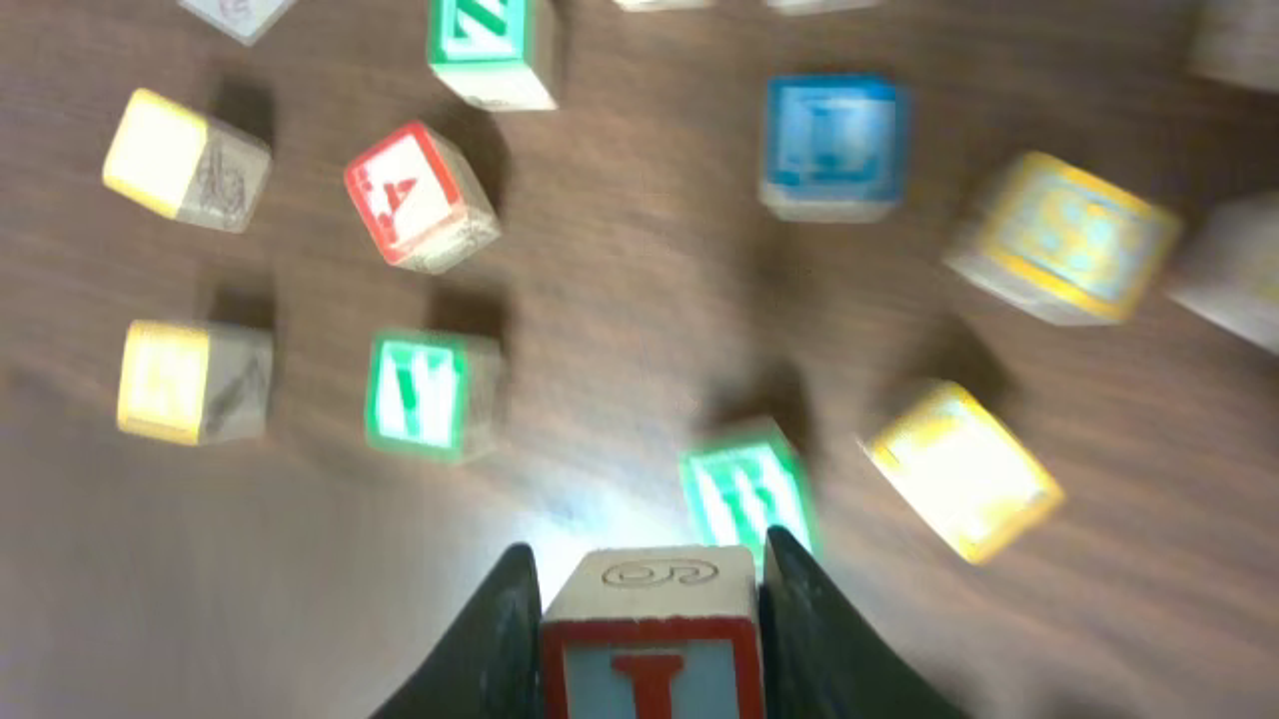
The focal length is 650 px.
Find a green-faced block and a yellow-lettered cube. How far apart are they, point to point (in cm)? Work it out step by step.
Green-faced block: at (744, 478), depth ≈ 17.5 cm
Yellow-lettered cube: at (948, 456), depth ≈ 16.7 cm
Offset in the image plane ≈ 5.2 cm
Depth offset = 17.5 - 16.7 = 0.8 cm
Straight-line distance = sqrt(offset in the image plane^2 + depth offset^2) = sqrt(5.2^2 + 0.8^2) = 5.3 cm
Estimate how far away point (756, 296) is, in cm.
20.4
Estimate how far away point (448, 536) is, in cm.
22.1
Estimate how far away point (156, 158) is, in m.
0.20
